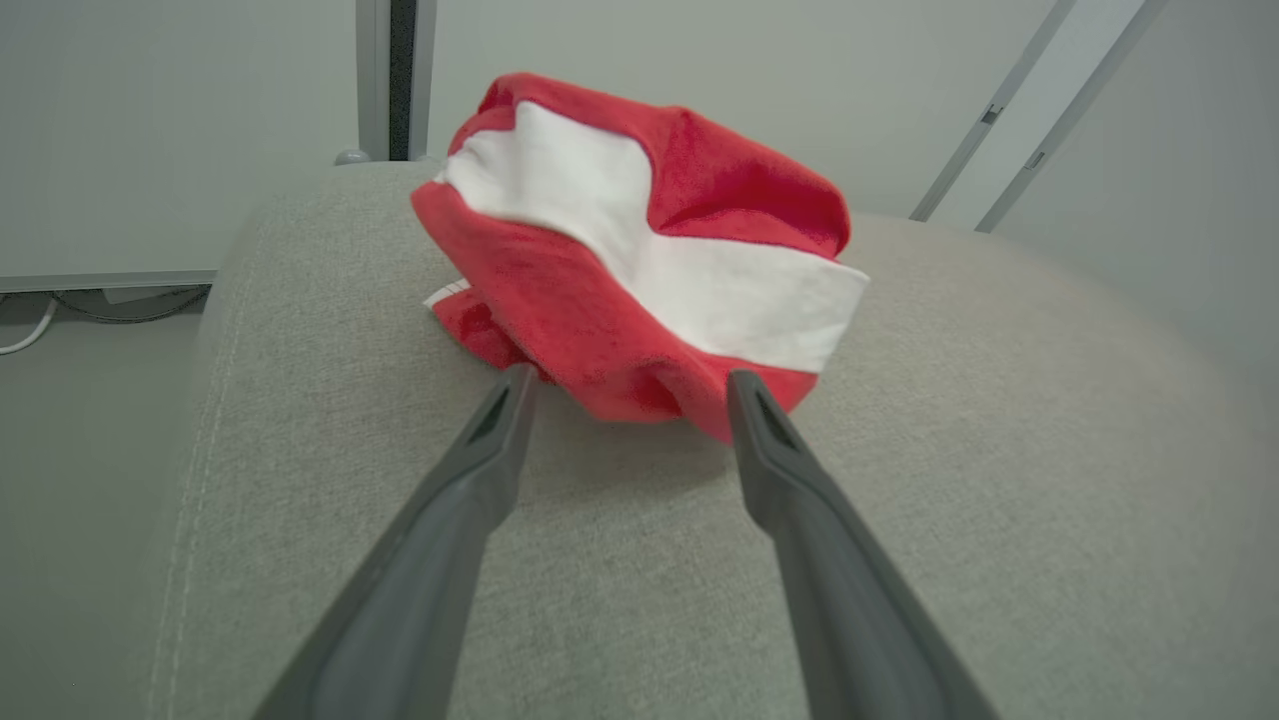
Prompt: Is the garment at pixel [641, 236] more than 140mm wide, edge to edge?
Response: no

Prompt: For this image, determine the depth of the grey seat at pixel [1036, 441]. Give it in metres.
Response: 0.259m

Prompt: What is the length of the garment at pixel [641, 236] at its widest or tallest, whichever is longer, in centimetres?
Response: 12.5cm

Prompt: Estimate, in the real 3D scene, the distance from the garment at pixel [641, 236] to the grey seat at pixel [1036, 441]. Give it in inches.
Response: 10.4in

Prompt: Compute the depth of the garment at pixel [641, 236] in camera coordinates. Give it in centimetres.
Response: 12.9cm

